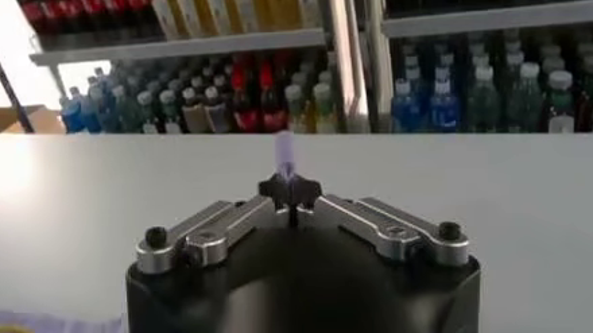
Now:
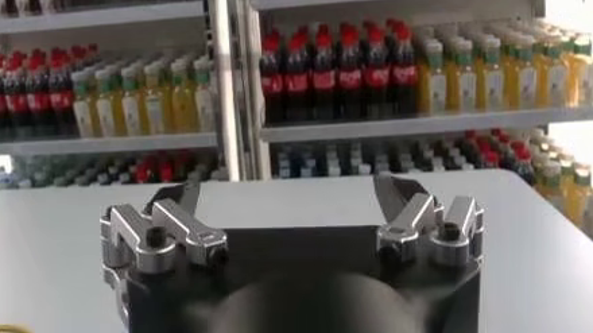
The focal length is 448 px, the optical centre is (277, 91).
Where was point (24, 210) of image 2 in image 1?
[71, 175]
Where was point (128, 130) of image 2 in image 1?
[217, 28]
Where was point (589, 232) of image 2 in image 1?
out of view
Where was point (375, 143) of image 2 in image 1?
[542, 31]
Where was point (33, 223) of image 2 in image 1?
[75, 201]
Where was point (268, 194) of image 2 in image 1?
[419, 169]
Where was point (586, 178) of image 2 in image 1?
out of view
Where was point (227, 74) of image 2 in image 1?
out of view
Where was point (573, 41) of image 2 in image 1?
out of view
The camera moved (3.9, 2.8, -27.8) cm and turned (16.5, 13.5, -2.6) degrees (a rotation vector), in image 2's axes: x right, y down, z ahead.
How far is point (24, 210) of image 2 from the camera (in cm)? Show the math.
In image 1: (71, 175)
Lens distortion: small
Without the rotation = (71, 175) rotated by (-16.5, -13.5, 2.6) degrees = (-119, 334)
Disparity in x = -119 - 24 = -143 px
Pixels from centre = -119 - 277 = -396 px
Depth = (focal length * move right - pixels from centre * move ahead) / disparity = (448 * 3.9 - (-396) * (-27.8)) / (-143) = (1747.2 - 11008.8) / (-143) = -9261.6 / (-143) = 64.8 cm
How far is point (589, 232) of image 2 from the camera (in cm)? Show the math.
In image 1: out of view, so can't triangulate
Estimated depth ~ 115.6 cm
